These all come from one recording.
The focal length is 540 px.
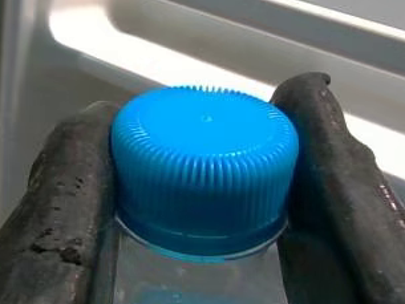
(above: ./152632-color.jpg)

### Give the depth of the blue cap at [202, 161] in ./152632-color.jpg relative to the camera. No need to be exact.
~7 cm.

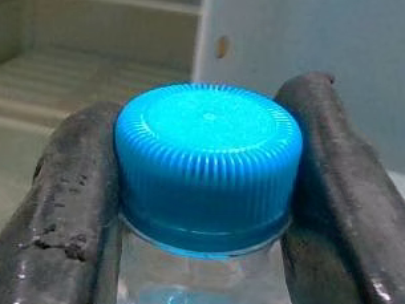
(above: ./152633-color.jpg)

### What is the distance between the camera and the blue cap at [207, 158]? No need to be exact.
~7 cm.

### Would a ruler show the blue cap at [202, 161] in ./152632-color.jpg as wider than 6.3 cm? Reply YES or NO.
NO.

